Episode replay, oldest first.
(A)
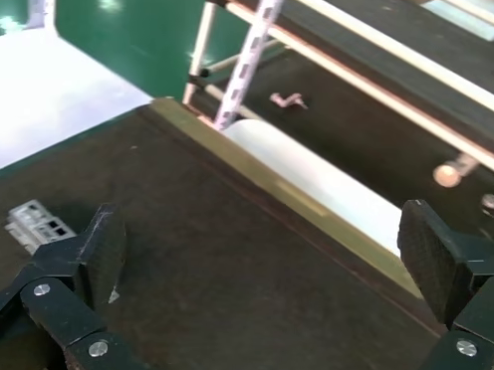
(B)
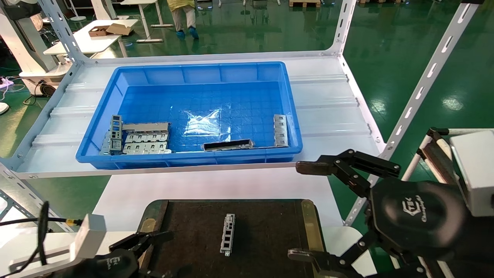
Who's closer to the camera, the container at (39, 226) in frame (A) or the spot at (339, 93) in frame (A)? The container at (39, 226) in frame (A)
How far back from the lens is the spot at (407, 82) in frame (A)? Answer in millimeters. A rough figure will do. 1026mm
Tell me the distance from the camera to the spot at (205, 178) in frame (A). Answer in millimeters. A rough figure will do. 549mm
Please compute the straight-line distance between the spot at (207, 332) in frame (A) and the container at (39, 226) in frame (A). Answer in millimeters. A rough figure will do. 196mm
